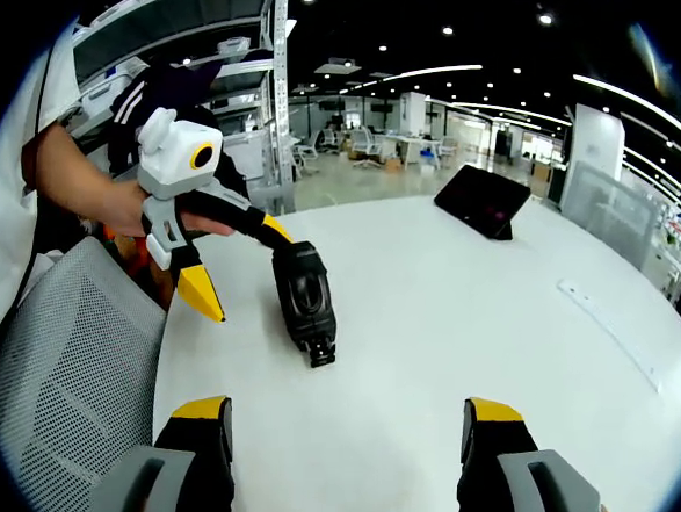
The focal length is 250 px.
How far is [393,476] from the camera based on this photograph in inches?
4.61

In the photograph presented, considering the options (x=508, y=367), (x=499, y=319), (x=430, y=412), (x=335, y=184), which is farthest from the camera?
(x=335, y=184)

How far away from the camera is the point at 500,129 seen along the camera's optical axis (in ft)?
14.438

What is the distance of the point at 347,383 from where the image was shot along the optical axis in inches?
7.59

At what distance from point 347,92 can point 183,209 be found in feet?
19.572

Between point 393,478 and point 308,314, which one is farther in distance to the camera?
point 308,314

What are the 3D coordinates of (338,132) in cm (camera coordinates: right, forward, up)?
(-6.9, 494.5, 272.4)

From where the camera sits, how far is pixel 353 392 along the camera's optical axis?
184mm

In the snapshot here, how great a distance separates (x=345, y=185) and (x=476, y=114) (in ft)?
14.055

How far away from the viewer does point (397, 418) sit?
6.28 inches

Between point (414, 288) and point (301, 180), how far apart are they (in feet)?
11.682

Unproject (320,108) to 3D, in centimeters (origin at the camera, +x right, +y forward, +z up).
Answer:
(-47.2, 489.9, 339.4)

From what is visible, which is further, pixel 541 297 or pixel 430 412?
pixel 541 297

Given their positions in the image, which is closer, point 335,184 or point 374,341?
point 374,341

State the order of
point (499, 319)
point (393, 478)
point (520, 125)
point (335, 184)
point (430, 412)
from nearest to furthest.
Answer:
point (393, 478) < point (430, 412) < point (499, 319) < point (335, 184) < point (520, 125)

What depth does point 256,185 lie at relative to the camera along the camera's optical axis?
1.080 metres

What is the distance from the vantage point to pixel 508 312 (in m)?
0.247

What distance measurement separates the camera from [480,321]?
0.241 m

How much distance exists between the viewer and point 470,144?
15.551ft

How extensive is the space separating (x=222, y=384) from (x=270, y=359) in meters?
0.056

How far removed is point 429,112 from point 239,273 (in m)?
5.959

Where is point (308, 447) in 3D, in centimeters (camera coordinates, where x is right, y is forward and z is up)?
(-2.6, 14.1, -14.2)

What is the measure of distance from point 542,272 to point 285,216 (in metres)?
0.537
